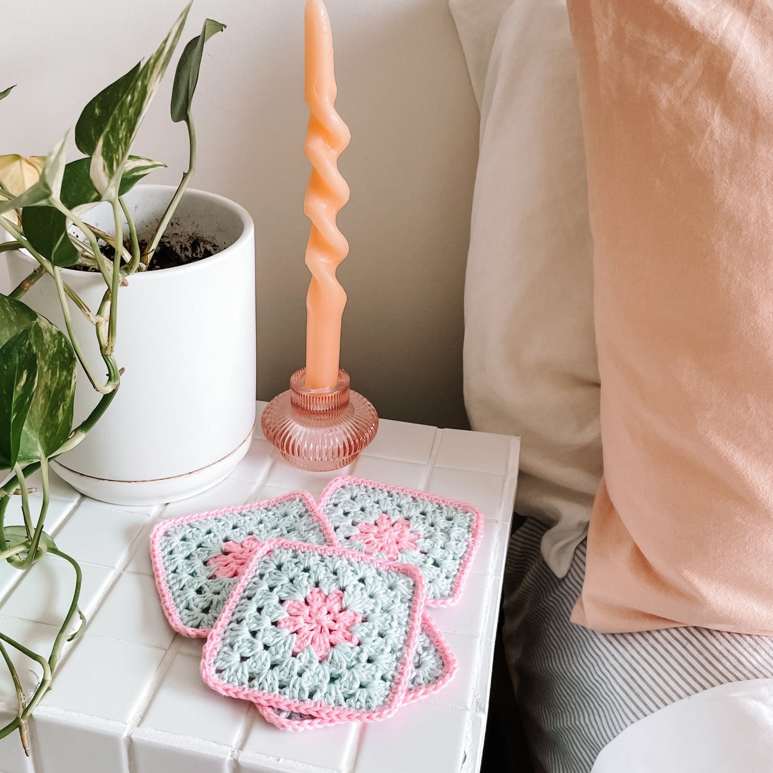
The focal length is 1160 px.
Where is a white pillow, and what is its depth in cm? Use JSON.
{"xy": [533, 252], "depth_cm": 69.0}
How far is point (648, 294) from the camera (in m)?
0.582
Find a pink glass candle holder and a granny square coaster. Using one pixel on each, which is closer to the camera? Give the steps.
Pink glass candle holder: pixel (319, 424), depth ≈ 67.5 cm
Granny square coaster: pixel (318, 632), depth ≈ 55.0 cm
Compare the depths: 55.0 < 67.5
Answer: granny square coaster
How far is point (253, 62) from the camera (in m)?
0.722
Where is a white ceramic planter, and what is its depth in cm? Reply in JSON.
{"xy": [167, 357], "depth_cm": 59.2}
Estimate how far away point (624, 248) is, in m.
0.590
